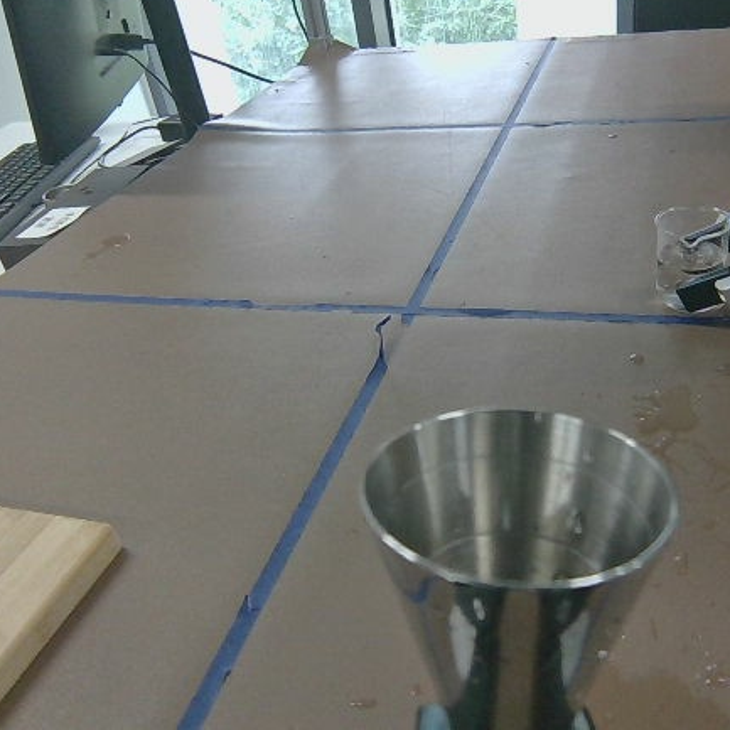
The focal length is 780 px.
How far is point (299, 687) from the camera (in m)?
0.33
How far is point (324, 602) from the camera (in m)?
0.36
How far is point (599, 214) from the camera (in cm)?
67.5
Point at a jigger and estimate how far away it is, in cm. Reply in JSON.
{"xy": [520, 523], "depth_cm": 20.8}
